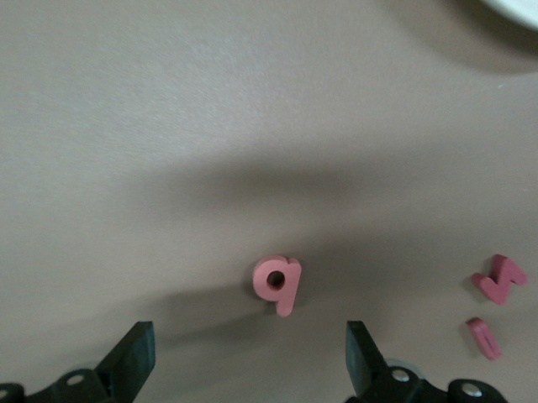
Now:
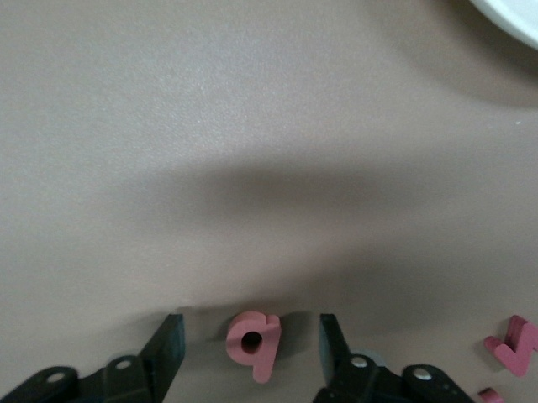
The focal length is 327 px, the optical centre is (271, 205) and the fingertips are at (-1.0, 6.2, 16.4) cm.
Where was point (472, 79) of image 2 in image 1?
[463, 48]
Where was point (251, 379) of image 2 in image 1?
[276, 314]
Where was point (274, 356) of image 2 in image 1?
[295, 292]
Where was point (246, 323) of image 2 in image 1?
[270, 263]
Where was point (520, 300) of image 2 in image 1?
[501, 241]
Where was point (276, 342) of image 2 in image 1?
[297, 279]
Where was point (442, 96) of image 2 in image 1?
[436, 63]
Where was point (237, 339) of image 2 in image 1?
[263, 278]
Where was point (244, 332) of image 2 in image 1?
[269, 271]
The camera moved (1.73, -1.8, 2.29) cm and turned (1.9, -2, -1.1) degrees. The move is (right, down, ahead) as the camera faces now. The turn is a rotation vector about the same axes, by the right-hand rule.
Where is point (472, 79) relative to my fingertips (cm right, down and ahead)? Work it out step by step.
Match in image 1: (463, 48)
Lens distortion: small
With the camera's turn undone = (463, 48) rotated by (-1.9, 2, 1.1) degrees = (479, 62)
Disparity in y = 62 - 79 = -17 px
Pixels from centre = 62 - 205 = -143 px
Depth = (focal length * move down - pixels from centre * move ahead) / disparity = (327 * (-1.8) - (-143) * 2.29) / (-17) = (-588.6 - (-327.47)) / (-17) = -261.13 / (-17) = 15.4 cm
Right of the camera = (x - centre x) * depth / focal length = (472 - 271) * 15.4 / 327 = 9.5 cm
Down from the camera = (y - centre y) * depth / focal length = (79 - 205) * 15.4 / 327 = -5.9 cm
Offset = (right, down, depth) - fingertips = (9.5, -5.9, 15.4) - (-1.0, 6.2, 16.4) = (10.5, -12.1, -1.0) cm
Between the fingers? no
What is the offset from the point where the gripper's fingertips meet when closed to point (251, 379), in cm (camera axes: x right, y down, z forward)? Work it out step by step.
Match in image 1: (276, 314)
Lens distortion: small
With the camera's turn undone = (276, 314) rotated by (-1.9, 2, 1.1) degrees = (285, 326)
Disparity in y = 326 - 379 = -53 px
Pixels from centre = 326 - 205 = 121 px
Depth = (focal length * move down - pixels from centre * move ahead) / disparity = (327 * (-1.8) - 121 * 2.29) / (-53) = (-588.6 - 277.09) / (-53) = -865.69 / (-53) = 16.3 cm
Right of the camera = (x - centre x) * depth / focal length = (251 - 271) * 16.3 / 327 = -1.0 cm
Down from the camera = (y - centre y) * depth / focal length = (379 - 205) * 16.3 / 327 = 8.7 cm
Offset = (right, down, depth) - fingertips = (-1.0, 8.7, 16.3) - (-1.0, 6.2, 16.4) = (0.0, 2.5, -0.1) cm
Between the fingers? no
